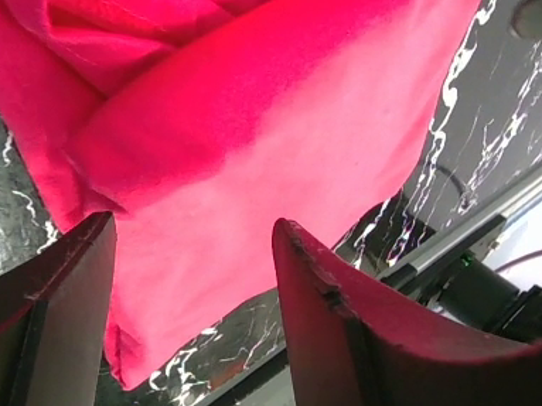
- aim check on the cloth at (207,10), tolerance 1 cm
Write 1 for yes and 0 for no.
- 0
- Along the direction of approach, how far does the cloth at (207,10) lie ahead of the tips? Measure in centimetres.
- 5.7 cm
